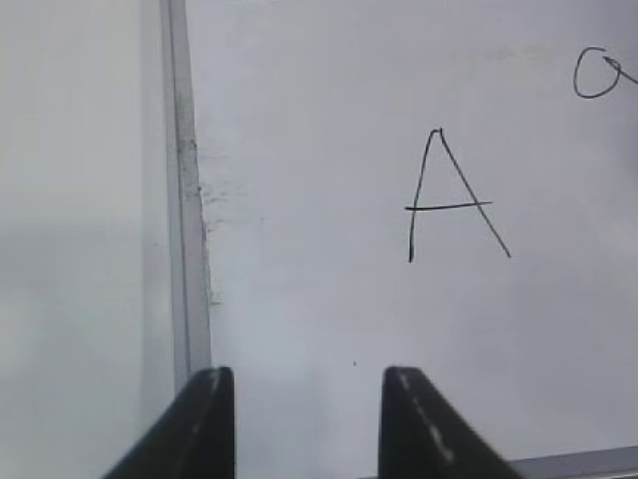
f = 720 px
depth reading for the spot at pixel (21, 155): 16.8 inches
which nearer the spot at pixel (209, 414) vs the spot at pixel (285, 245): the spot at pixel (209, 414)
the spot at pixel (33, 174)-the spot at pixel (338, 389) closer to camera: the spot at pixel (338, 389)
camera depth of the spot at pixel (414, 296): 14.8 inches
depth to the spot at pixel (336, 395): 13.3 inches
direct distance the spot at pixel (285, 245)–the spot at pixel (338, 389): 3.5 inches
Euclidean the spot at pixel (33, 174)–the spot at pixel (414, 296): 9.1 inches
